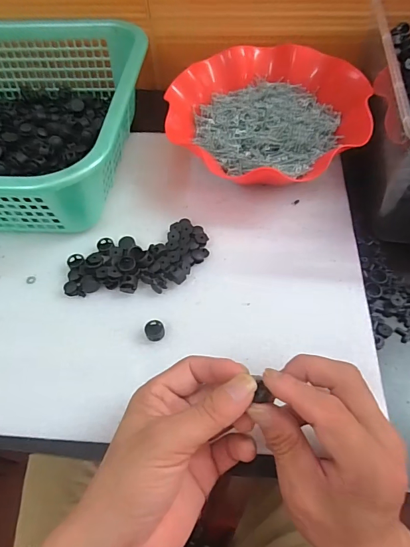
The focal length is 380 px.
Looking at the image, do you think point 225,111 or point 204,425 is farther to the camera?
point 225,111

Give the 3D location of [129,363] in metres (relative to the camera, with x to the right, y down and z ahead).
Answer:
(-0.068, 0.080, 0.339)

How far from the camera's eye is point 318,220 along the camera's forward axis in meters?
0.415

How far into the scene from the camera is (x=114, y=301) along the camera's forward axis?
1.209 feet

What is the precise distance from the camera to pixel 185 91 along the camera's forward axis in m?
0.472

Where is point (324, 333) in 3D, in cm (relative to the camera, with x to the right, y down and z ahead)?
(10.5, 5.3, 33.4)

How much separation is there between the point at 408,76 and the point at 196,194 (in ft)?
0.877

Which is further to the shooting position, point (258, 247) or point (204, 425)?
point (258, 247)

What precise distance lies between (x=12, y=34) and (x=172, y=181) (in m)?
0.292

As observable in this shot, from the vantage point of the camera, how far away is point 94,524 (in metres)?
0.209

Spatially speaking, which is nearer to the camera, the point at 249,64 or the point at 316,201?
the point at 316,201

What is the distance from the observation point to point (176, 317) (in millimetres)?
356

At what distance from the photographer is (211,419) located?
0.730ft

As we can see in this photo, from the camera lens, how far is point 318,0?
524 mm

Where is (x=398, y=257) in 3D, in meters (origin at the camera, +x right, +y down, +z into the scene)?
(0.200, -0.017, 0.394)

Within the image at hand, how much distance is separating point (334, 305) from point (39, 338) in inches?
10.82

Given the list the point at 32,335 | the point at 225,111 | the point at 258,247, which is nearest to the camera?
the point at 32,335

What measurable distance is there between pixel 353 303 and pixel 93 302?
246 mm

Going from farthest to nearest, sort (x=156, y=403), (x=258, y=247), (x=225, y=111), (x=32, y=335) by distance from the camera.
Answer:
(x=225, y=111) > (x=258, y=247) > (x=32, y=335) > (x=156, y=403)

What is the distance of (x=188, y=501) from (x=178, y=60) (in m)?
0.563

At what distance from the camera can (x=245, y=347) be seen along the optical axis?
336 mm

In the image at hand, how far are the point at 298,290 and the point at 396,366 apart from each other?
0.106 meters

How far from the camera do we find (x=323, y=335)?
33.3 cm
